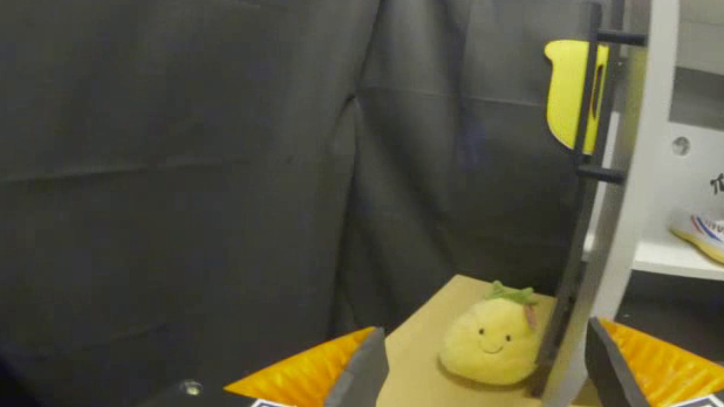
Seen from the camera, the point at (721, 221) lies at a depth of 0.344 metres.
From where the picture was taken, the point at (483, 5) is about 0.867 metres away.
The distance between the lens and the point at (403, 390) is 0.636 metres.
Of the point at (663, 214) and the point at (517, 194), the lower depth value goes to the point at (663, 214).
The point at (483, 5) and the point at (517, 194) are 0.622 metres apart.
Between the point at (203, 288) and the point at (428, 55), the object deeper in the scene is the point at (428, 55).
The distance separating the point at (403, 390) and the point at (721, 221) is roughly 0.635 metres.
